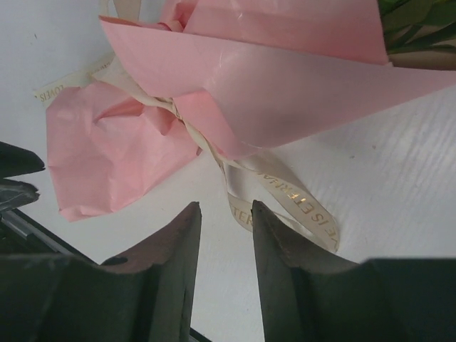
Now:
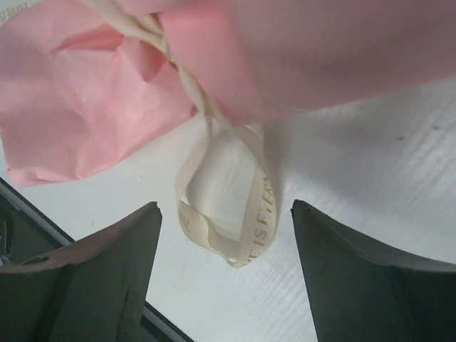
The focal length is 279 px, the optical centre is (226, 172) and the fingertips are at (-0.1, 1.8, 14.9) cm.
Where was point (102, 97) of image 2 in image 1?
[131, 148]
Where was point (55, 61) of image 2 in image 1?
[96, 126]
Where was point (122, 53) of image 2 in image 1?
[145, 117]
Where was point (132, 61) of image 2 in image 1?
[152, 122]
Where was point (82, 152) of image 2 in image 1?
[115, 190]
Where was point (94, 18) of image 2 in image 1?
[123, 94]
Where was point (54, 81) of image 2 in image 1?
[94, 140]
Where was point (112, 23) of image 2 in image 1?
[136, 98]
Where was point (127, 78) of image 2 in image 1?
[149, 133]
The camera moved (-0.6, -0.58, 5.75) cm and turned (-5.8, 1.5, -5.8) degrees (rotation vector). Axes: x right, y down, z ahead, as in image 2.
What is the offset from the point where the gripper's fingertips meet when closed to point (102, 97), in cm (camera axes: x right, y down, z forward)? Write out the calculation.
Match in image 1: (131, 148)
Lens distortion: small
With the camera's turn undone = (131, 148) rotated by (5.8, -1.5, 5.8) degrees = (126, 109)
Disparity in x = 126 - 102 = 24 px
Pixels from centre = 126 - 226 = -100 px
Depth = (focal length * move right - pixels from centre * move ahead) / disparity = (279 * (-0.6) - (-100) * 5.75) / 24 = (-167.4 - (-575)) / 24 = 407.6 / 24 = 17.0 cm
Right of the camera = (x - centre x) * depth / focal length = (102 - 226) * 17.0 / 279 = -7.6 cm
Down from the camera = (y - centre y) * depth / focal length = (97 - 172) * 17.0 / 279 = -4.6 cm
From the fingertips = (right, down, depth) - fingertips = (-7.6, -4.6, 17.0) - (-0.1, 1.8, 14.9) = (-7.5, -6.4, 2.1) cm
Between the fingers? no
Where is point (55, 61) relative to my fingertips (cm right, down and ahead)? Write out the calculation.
Match in image 1: (96, 126)
Lens distortion: small
With the camera's turn undone = (96, 126) rotated by (5.8, -1.5, 5.8) degrees = (91, 82)
Disparity in x = 91 - 55 = 36 px
Pixels from centre = 91 - 226 = -135 px
Depth = (focal length * move right - pixels from centre * move ahead) / disparity = (279 * (-0.6) - (-135) * 5.75) / 36 = (-167.4 - (-776.25)) / 36 = 608.85 / 36 = 16.9 cm
Right of the camera ~ -10.5 cm
Down from the camera ~ -6.8 cm
From the fingertips = (right, down, depth) - fingertips = (-10.5, -6.8, 16.9) - (-0.1, 1.8, 14.9) = (-10.4, -8.6, 2.0) cm
Between the fingers? no
